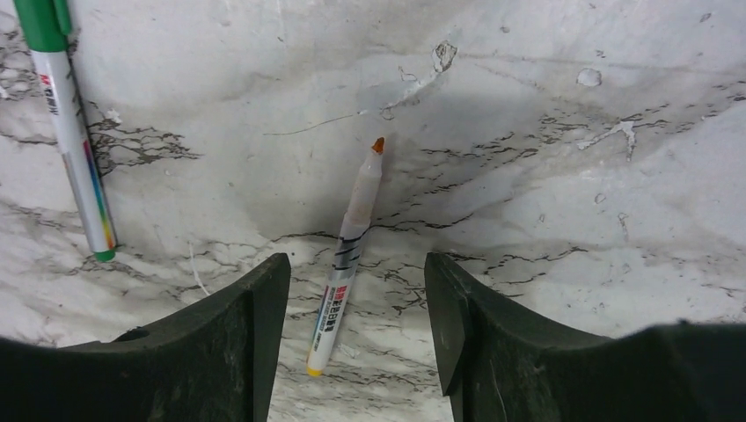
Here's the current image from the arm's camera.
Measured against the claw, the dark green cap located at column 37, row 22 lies left.
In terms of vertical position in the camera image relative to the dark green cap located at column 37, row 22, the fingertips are further down.
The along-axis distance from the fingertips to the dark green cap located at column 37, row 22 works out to 52 mm.
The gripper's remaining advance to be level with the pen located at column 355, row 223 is 7 mm.
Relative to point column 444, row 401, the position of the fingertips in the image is higher.
